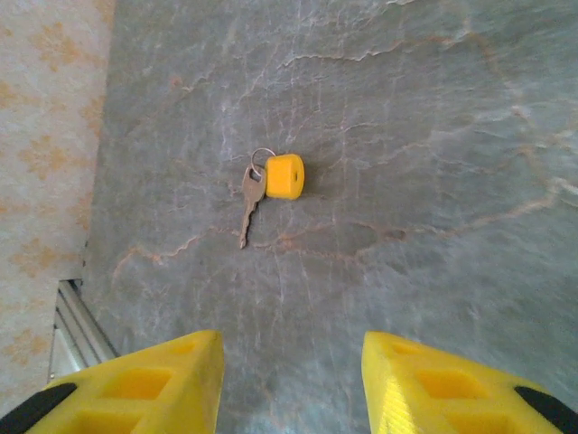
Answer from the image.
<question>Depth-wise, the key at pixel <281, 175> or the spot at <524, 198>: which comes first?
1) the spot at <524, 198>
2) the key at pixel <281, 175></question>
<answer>1) the spot at <524, 198></answer>
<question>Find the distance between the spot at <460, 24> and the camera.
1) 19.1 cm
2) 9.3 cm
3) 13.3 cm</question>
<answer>3) 13.3 cm</answer>
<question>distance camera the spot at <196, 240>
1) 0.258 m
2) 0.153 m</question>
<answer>1) 0.258 m</answer>
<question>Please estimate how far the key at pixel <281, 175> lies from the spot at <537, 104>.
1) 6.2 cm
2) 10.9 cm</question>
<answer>2) 10.9 cm</answer>
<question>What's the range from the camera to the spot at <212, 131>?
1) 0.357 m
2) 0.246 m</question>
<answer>2) 0.246 m</answer>
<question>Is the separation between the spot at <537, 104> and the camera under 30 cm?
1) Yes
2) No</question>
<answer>1) Yes</answer>
